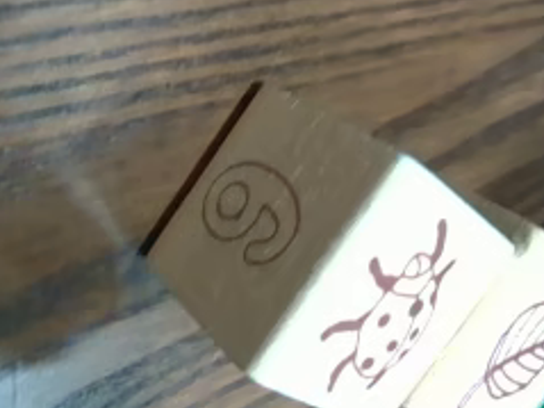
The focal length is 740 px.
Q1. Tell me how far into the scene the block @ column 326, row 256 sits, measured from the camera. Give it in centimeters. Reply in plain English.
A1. Looking through the camera, the block @ column 326, row 256 is about 8.2 cm away.

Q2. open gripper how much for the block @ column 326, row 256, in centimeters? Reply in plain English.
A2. Measured across, the block @ column 326, row 256 comes to 3.9 cm.

